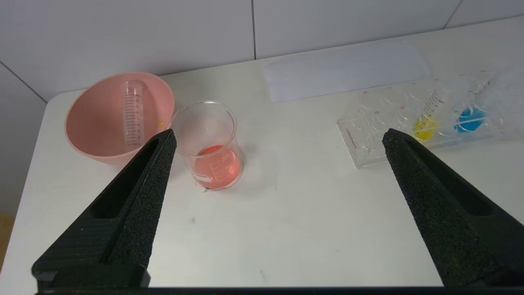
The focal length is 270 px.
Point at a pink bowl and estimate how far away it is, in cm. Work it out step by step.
Location: (88, 122)
Edge pixels: (78, 151), (160, 78)
Apparent span = √((160 - 78)² + (151 - 78)²) = 110 px
Physical span ≈ 14.9 cm
Depth = focal length · physical span / apparent span = 270 · 14.9 / 110 = 36.6 cm
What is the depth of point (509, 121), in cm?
42.2
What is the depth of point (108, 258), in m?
0.064
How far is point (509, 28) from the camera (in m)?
0.535
